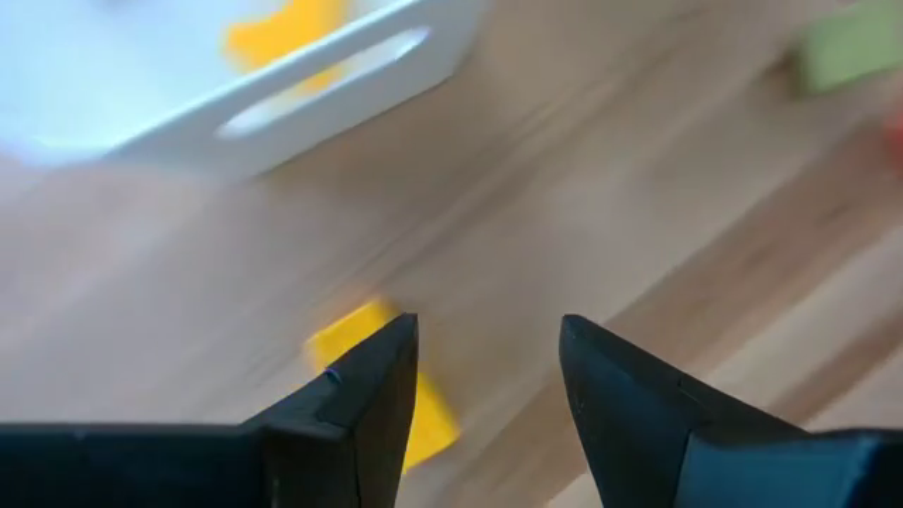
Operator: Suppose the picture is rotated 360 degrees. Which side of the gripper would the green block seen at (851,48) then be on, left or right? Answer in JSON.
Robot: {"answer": "right"}
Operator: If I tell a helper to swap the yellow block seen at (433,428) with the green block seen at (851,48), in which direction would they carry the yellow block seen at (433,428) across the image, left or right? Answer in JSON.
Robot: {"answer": "right"}
